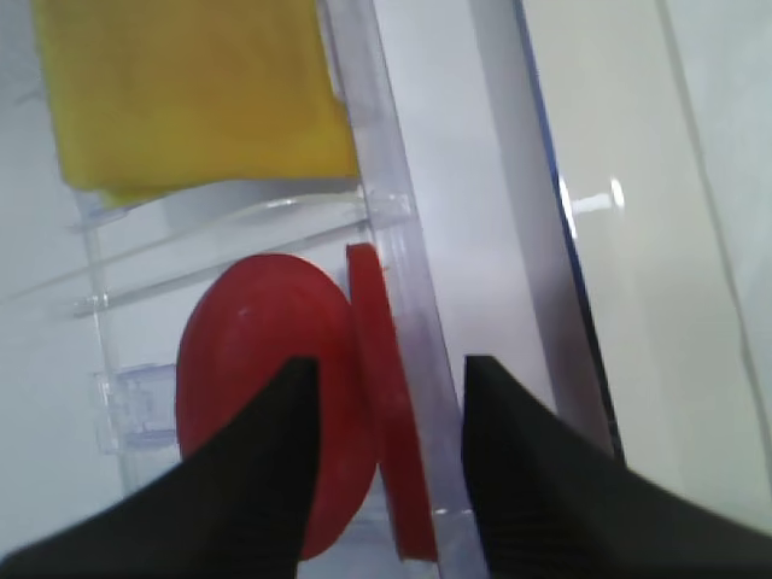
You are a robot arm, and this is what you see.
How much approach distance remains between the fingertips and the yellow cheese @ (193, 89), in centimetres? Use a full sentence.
Ignoring sideways offset, the yellow cheese @ (193, 89) is ahead of the fingertips along the approach axis by 7.2 cm.

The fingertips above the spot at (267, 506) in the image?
Yes.

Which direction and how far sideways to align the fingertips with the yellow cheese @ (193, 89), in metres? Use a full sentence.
The arm's lateral step to align the jaws with the yellow cheese @ (193, 89) is 0.055 m left.

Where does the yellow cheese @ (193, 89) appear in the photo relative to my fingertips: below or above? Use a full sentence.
The yellow cheese @ (193, 89) appears above the fingertips in the photo.

